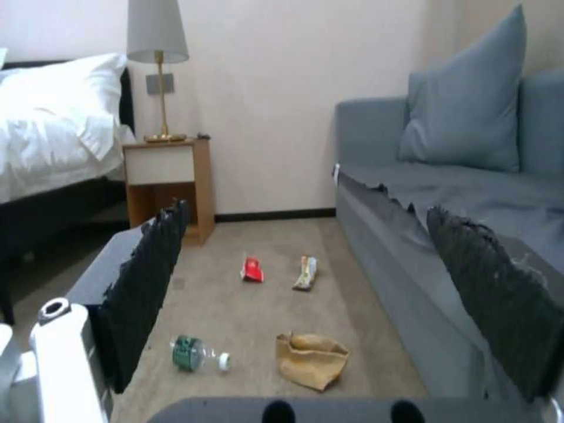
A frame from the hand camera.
[request] Do you think the surface at column 414, row 287 or the surface at column 288, row 213 is closer to the camera? Answer in a sentence.
[reply] Depth-wise, of the surface at column 414, row 287 and the surface at column 288, row 213, the nearer is the surface at column 414, row 287.
[request] Which one is deeper in the image, the surface at column 401, row 344 or the surface at column 191, row 107? Answer in a sentence.
[reply] Out of the surface at column 191, row 107 and the surface at column 401, row 344, the one further from the camera is the surface at column 191, row 107.
[request] Can you see whether the surface at column 262, row 167 or the surface at column 256, row 386 is farther from the camera? Answer in a sentence.
[reply] Between the surface at column 262, row 167 and the surface at column 256, row 386, the more distant from the lens is the surface at column 262, row 167.
[request] Between the surface at column 414, row 287 and the surface at column 256, row 386, how far is it? Answer in a sentence.
[reply] The surface at column 414, row 287 lies at a distance from the surface at column 256, row 386 of about 43.7 centimeters.
[request] Has the surface at column 33, row 184 got more than 40 centimeters of space between it and the camera? Reply YES or NO.
[reply] YES
